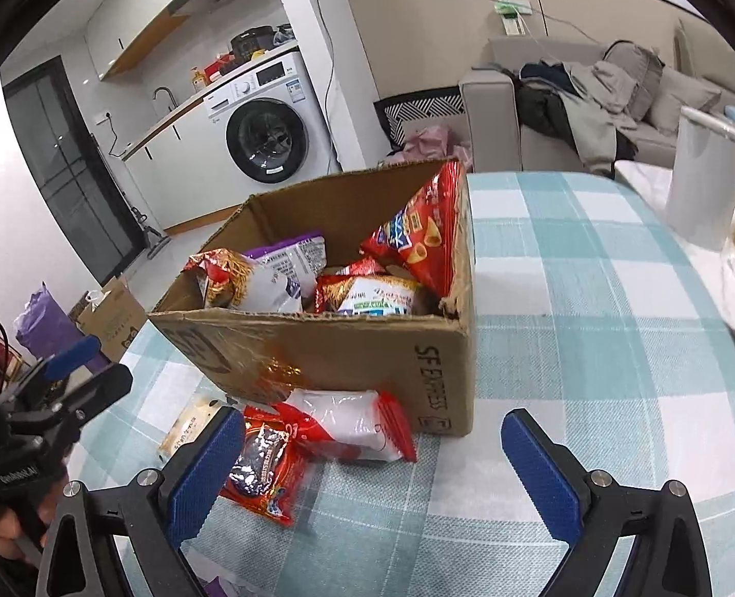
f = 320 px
Quick one: depth of the point at <237, 376>?
[A] 36.9 centimeters
[B] 21.2 centimeters
=> [B]
Which is nearer to the camera, would you say: the red candy bar at <266, 473> or the open cardboard SF box at <358, 344>?
[A] the red candy bar
[B] the open cardboard SF box
=> [B]
camera to the point at <560, 161> distance pls
[A] 55.0 centimeters
[B] 112.2 centimeters
=> [B]
In this picture, how far from the camera is the white-and-red packet at <353, 424>?
[A] 10.4 centimeters
[B] 15.4 centimeters
=> [B]
What's the z-distance of the point at <100, 307> from the camera?
[A] 31.1 centimeters
[B] 60.5 centimeters
[C] 117.7 centimeters
[D] 16.0 centimeters
=> [C]
Compute the depth of the point at <208, 256> in camera coordinates.
[A] 11.4 centimeters
[B] 3.8 centimeters
[C] 19.8 centimeters
[D] 6.6 centimeters
=> [C]
Of the point at <343, 198> and the point at <285, 568>, is the latter farther from the camera?
[A] Yes
[B] No
=> [B]
